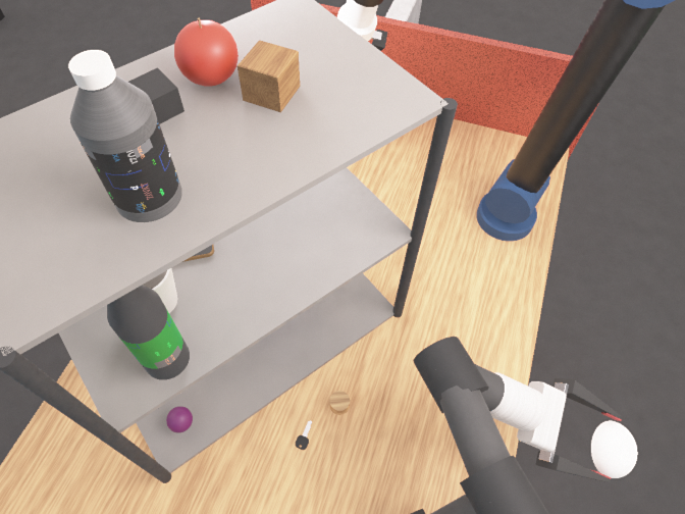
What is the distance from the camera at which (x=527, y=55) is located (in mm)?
1120

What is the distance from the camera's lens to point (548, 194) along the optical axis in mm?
1189

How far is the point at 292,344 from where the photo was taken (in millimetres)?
968

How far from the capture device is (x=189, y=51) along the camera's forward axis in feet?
1.797

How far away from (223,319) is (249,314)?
1.39 inches

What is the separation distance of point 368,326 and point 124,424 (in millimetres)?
483

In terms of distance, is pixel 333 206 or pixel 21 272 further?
pixel 333 206

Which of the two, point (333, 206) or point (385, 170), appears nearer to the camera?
point (333, 206)

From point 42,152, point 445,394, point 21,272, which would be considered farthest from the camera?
point 445,394

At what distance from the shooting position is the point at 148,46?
2.492 meters

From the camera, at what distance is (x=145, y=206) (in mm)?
473

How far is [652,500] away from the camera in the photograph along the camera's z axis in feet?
4.797

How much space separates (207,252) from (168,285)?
0.361ft

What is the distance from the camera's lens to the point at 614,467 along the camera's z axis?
2.619 feet

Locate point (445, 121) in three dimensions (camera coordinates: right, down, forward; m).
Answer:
(0.116, -0.152, 0.599)

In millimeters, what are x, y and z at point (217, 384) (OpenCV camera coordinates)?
(-222, 227, 922)

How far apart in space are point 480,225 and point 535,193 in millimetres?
140
